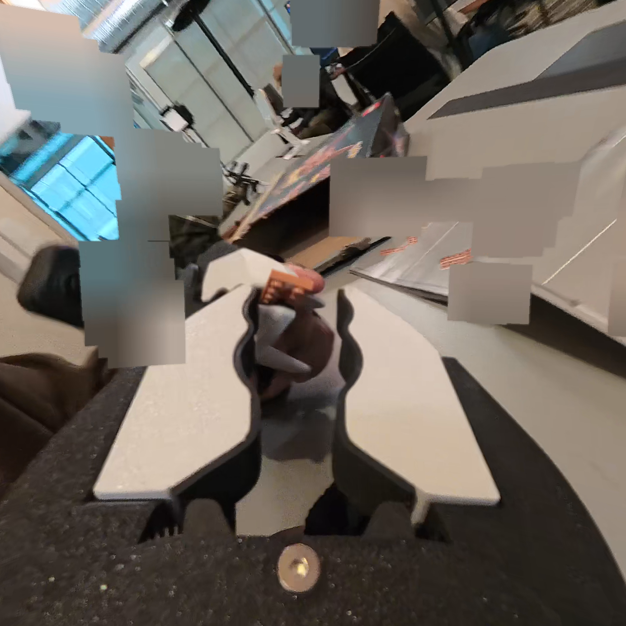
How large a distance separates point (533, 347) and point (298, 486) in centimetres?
16.6

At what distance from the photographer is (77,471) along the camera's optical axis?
63 mm

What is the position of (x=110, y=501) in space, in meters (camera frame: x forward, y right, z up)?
(0.060, -0.034, -0.032)

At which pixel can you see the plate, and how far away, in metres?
[285, 287], 0.147 metres

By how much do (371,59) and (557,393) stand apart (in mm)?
2343

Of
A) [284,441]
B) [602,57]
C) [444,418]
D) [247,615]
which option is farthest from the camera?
[602,57]

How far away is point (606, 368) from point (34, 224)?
4367 mm

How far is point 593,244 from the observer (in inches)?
7.01

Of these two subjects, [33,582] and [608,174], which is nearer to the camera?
[33,582]

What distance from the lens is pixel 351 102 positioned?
470.5 cm

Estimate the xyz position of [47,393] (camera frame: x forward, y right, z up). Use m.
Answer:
(0.331, -0.250, -0.075)

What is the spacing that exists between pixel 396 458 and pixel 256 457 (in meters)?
0.029

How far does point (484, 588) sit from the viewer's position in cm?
5.0

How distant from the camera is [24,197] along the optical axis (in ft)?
11.375

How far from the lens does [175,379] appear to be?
84mm

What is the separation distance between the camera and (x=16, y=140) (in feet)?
13.043

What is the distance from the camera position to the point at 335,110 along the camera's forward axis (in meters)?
4.135

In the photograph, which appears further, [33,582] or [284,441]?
[284,441]
